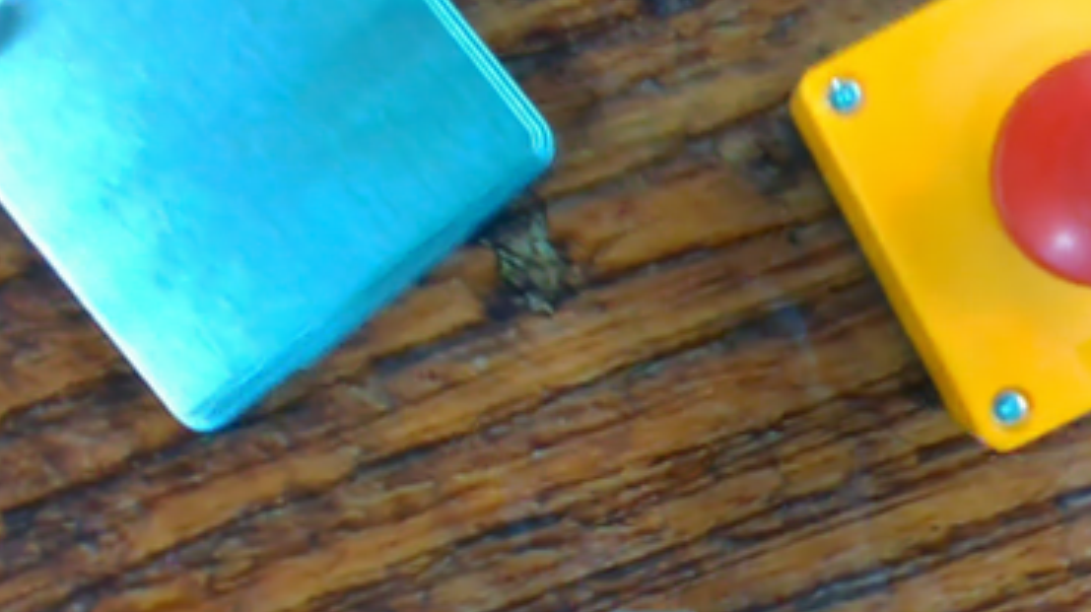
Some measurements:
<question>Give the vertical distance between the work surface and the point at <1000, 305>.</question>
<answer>6.3cm</answer>
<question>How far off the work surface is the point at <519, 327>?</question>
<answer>0.0cm</answer>
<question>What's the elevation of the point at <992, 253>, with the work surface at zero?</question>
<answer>6.3cm</answer>
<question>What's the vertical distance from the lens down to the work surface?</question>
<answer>29.7cm</answer>
